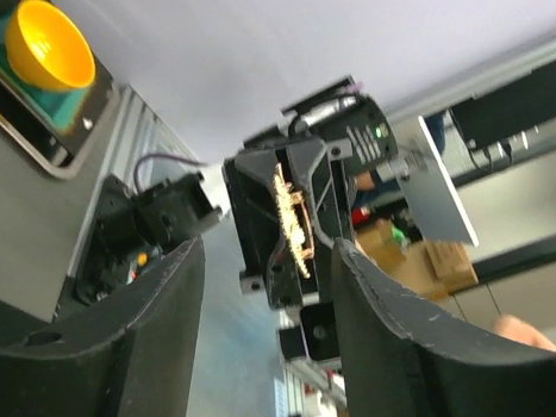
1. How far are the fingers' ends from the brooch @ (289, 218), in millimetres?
about 52 millimetres
